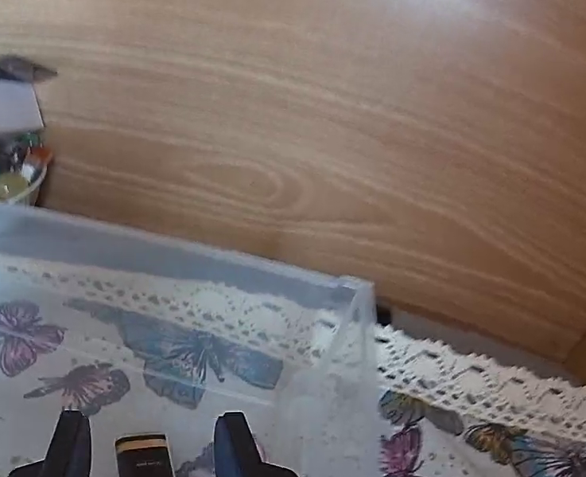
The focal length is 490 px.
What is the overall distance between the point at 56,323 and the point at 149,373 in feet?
0.197

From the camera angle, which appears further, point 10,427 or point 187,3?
point 187,3

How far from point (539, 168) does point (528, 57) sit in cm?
7.0

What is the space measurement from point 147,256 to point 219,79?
0.124 m

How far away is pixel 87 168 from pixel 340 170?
0.173m

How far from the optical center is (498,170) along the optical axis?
29.4 centimetres

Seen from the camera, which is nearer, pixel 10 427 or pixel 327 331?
pixel 10 427

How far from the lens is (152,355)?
0.240 meters

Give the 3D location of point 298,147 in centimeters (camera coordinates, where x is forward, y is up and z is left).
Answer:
(30.4, 5.6, -0.5)

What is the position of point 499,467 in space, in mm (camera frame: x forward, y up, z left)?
(241, -119, -126)

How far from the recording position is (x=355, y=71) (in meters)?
0.276

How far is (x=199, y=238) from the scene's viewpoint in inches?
13.49

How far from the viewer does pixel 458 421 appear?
25.9cm

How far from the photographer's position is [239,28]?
0.876ft

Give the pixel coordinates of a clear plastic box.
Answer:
[352, 293]

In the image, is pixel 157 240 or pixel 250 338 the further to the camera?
pixel 250 338

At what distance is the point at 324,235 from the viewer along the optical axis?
33.4 cm

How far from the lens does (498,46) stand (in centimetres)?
25.4
